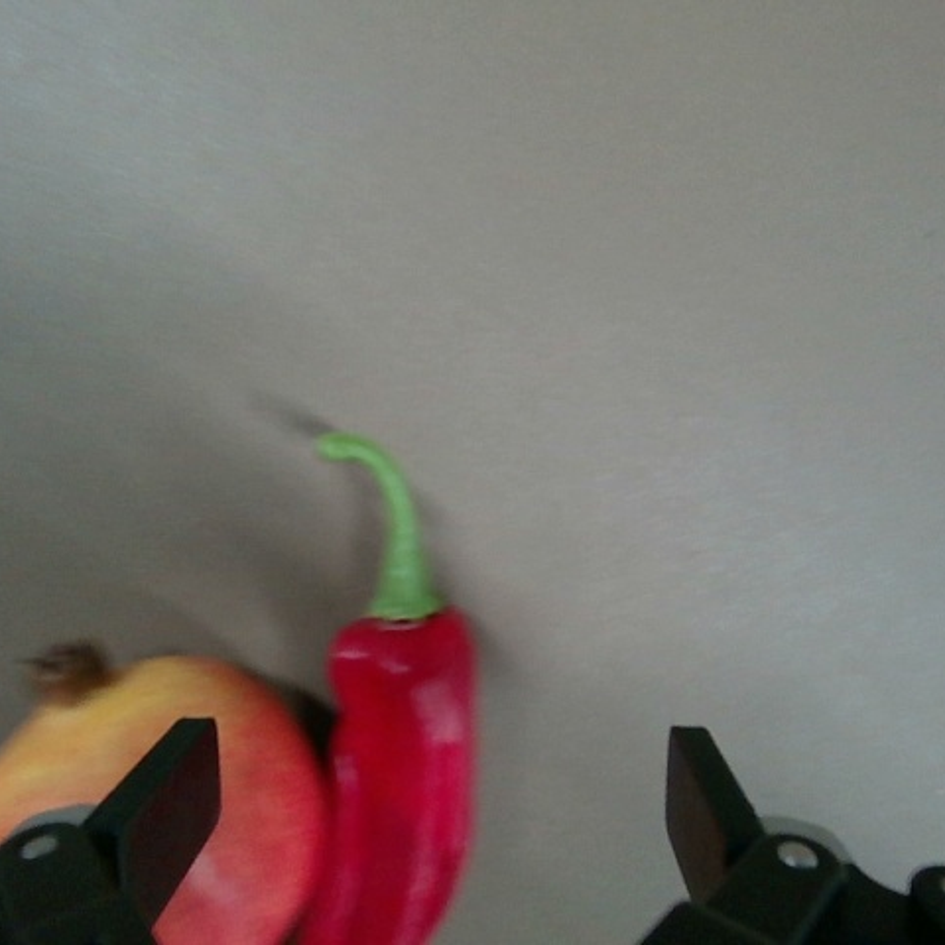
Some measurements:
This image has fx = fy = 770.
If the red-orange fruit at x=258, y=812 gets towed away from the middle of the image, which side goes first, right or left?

Left.

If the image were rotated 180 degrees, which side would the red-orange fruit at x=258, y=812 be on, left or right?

Right.

